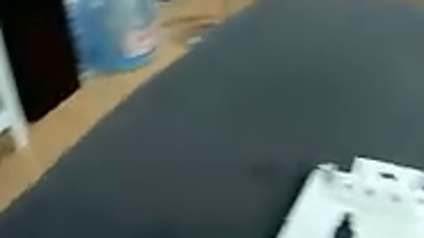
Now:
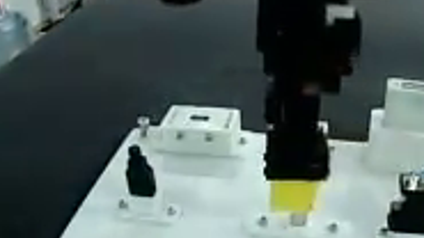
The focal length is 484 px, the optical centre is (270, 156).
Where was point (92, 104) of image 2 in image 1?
[269, 131]
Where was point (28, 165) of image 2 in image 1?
[211, 192]
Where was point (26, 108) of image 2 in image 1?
[199, 124]
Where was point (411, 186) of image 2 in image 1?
out of view
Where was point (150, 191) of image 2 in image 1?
out of view
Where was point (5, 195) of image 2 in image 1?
[191, 222]
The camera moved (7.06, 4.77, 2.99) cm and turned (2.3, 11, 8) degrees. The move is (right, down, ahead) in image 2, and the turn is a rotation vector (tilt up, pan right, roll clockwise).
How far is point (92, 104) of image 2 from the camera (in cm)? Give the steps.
Same point in image 1: (269, 131)
Lens distortion: too large to triangulate
Depth by eye ≈ 41.1 cm
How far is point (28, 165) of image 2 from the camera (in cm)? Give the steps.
Same point in image 1: (211, 192)
Lens distortion: too large to triangulate
Depth by eye ≈ 33.6 cm
